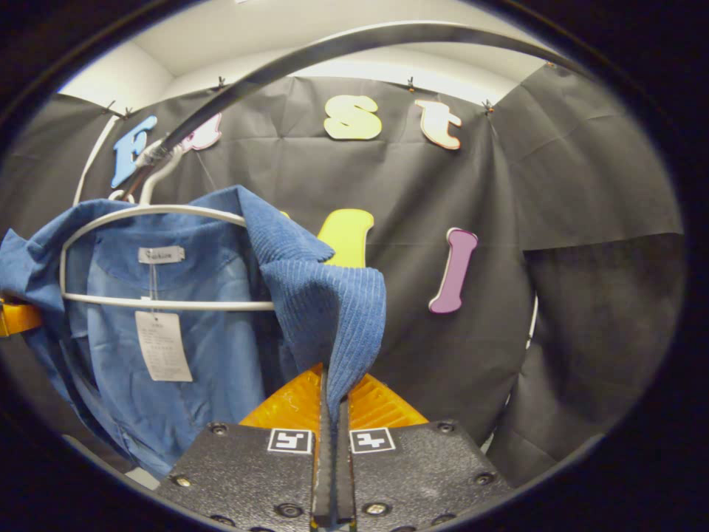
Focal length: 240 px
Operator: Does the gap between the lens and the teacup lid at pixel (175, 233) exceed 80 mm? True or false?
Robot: I'd need a view that shows the teacup lid, and this one doesn't.
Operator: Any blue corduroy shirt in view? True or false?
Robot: True.
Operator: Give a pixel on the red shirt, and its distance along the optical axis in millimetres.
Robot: I can't tell, because I don't see any red shirt.
